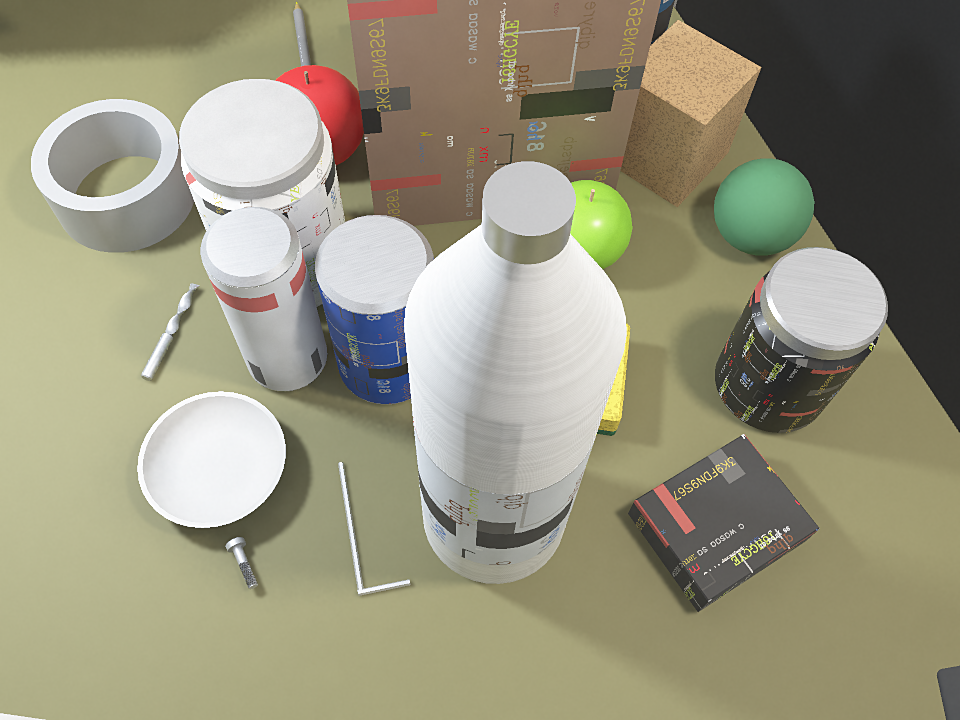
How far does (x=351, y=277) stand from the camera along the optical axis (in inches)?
19.96

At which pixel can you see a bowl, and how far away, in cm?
(211, 459), 58.1 cm

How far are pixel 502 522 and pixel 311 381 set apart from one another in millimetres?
207

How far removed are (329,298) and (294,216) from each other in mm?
69

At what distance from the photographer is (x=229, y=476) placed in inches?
22.68

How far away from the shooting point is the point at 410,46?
1.721 ft

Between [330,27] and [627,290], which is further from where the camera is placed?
[330,27]

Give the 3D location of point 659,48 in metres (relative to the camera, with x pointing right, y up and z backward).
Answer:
(0.123, 0.214, -0.639)

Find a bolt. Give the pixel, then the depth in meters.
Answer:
[242, 560], 0.547 meters

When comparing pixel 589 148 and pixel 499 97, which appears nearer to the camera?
pixel 499 97

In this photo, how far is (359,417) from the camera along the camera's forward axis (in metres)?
0.60

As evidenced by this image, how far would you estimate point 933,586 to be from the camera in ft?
1.83

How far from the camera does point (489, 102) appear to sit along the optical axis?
573 mm

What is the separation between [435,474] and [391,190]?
10.42 inches

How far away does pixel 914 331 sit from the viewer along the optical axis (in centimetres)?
98.3

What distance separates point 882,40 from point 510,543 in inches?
26.97

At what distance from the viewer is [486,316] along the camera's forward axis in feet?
1.07

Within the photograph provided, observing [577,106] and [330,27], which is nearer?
[577,106]

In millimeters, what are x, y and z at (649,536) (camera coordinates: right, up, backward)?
(102, -106, -559)
